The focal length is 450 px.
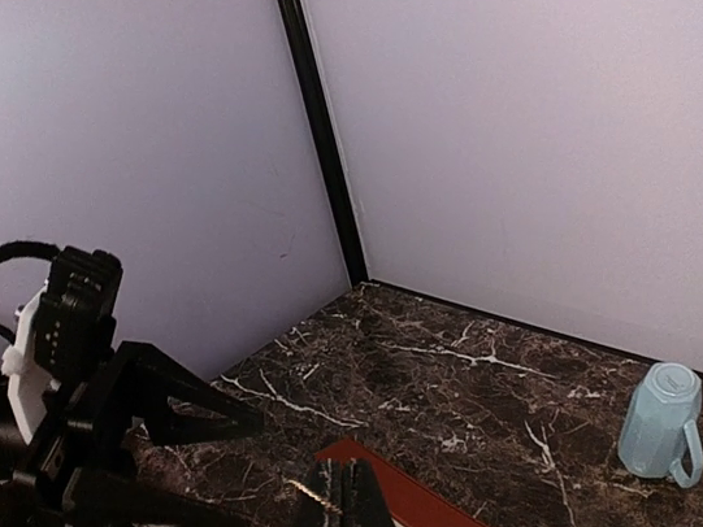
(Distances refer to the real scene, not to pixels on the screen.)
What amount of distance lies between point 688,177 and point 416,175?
433mm

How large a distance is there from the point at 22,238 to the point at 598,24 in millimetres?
804

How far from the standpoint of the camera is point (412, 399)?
581 mm

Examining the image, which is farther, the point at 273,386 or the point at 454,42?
the point at 273,386

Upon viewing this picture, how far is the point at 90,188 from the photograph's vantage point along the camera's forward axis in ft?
1.890

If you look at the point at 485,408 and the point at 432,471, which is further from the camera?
the point at 485,408

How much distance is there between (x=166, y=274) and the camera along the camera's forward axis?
2.249 feet

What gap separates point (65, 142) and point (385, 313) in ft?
1.964

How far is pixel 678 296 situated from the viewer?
473 mm

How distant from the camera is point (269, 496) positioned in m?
0.475

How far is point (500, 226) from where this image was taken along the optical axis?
65.0 cm

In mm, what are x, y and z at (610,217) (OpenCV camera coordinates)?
(336, -58, 511)

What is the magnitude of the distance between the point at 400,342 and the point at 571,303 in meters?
0.274

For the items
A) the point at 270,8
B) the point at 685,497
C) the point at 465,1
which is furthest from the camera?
the point at 270,8

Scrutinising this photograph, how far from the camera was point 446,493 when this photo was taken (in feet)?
1.417

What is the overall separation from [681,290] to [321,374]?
1.745ft

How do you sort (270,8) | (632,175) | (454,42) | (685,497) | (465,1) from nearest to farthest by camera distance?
(685,497)
(632,175)
(465,1)
(454,42)
(270,8)

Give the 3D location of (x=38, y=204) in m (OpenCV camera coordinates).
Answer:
(-0.449, -0.082, 0.526)

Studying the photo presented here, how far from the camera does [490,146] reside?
0.603 meters

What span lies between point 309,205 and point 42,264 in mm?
501

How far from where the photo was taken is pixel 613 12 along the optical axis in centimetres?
38.9

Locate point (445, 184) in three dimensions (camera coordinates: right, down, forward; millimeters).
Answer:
(150, -125, 696)
